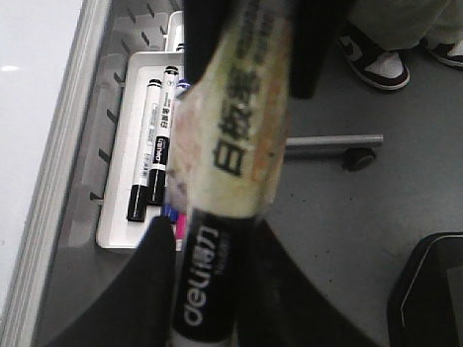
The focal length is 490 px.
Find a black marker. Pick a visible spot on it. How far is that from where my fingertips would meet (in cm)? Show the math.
Where the fingertips would meet: pixel (207, 253), depth ≈ 11.6 cm
Black marker: pixel (139, 194), depth ≈ 43.5 cm
Ahead = object depth − fingertip depth = 43.5 − 11.6 = 31.9 cm
Right of the fingertips ≈ -6.2 cm
Down from the fingertips ≈ 3.8 cm
Straight-line distance = √(ahead² + right² + down²) = √(31.9² + (-6.2)² + 3.8²) = 32.7 cm
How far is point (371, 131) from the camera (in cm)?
114.0
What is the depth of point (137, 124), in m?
0.467
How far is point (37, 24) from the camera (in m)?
0.313
